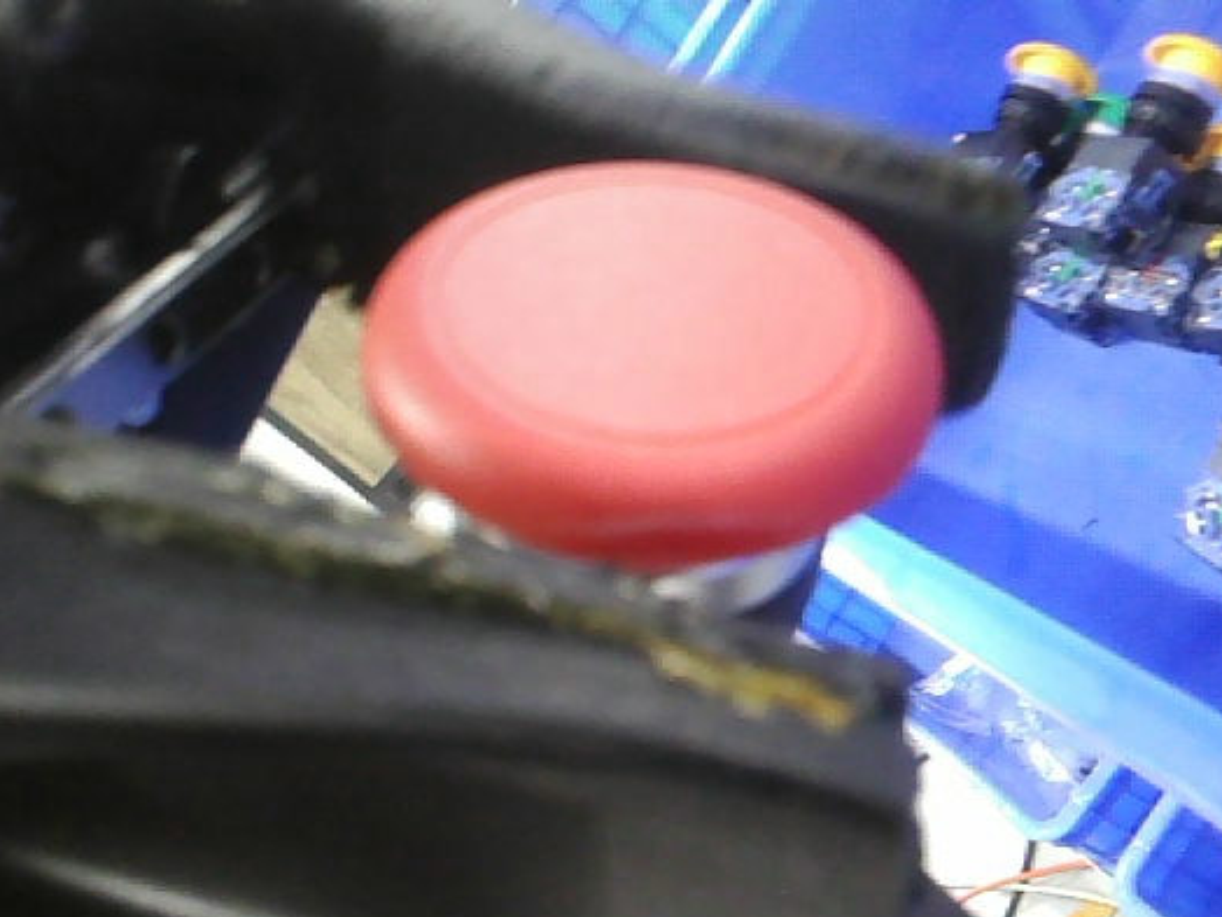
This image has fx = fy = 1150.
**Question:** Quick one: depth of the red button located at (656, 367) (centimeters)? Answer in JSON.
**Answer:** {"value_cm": 7.3}

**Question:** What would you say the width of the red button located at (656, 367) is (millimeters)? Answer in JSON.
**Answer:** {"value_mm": 27}

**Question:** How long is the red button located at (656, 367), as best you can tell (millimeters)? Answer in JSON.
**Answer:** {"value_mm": 38}

